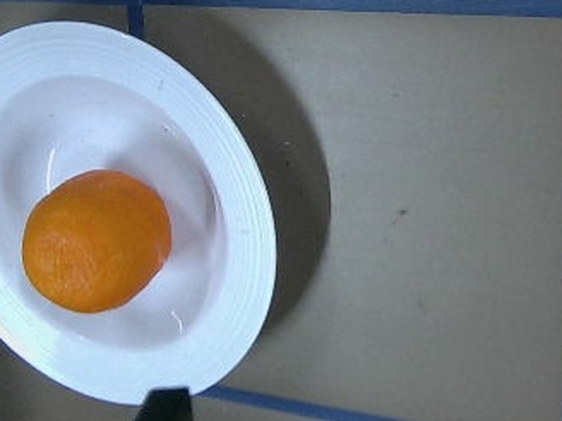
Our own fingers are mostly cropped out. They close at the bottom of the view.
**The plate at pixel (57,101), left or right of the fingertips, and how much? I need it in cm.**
Best guess: 18.7 cm to the left.

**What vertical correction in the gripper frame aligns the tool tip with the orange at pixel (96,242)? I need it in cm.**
It's 3.2 cm down.

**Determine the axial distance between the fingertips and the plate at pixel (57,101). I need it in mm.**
Around 287 mm to go.

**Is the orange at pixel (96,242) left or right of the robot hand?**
Left, that's it.

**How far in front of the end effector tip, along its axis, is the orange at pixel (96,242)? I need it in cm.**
Around 23.3 cm forward.

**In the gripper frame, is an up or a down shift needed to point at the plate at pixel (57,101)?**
Move the gripper up.

